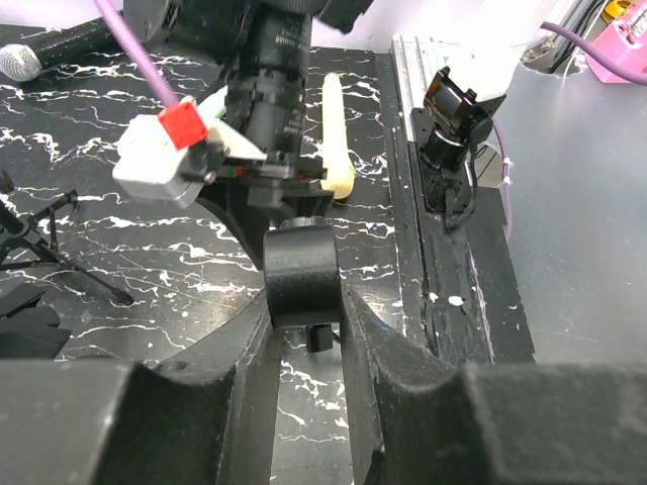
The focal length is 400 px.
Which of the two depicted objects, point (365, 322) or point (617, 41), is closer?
point (365, 322)

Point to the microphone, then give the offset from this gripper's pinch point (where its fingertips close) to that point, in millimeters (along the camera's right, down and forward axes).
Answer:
(67,49), offset (-394, -331, 472)

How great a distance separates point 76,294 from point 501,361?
1.643 ft

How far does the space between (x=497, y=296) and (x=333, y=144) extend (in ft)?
0.969

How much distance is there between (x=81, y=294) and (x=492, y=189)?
56.7 cm

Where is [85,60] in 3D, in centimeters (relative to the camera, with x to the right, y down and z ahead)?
(-37.9, -30.6, 64.4)

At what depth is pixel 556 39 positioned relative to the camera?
0.702m

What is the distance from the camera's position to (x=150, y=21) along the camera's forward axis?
0.211m

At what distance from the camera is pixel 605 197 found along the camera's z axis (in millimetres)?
596

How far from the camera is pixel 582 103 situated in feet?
2.288

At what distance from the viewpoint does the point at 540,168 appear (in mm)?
614

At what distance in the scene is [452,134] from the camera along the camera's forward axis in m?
0.499

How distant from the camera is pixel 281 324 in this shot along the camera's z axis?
120 mm

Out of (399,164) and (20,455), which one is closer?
(20,455)

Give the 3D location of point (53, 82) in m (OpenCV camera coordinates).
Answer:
(-0.413, -0.257, 0.614)

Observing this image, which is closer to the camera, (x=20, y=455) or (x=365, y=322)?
(x=20, y=455)

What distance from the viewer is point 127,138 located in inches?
8.47

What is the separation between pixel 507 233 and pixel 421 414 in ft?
1.851
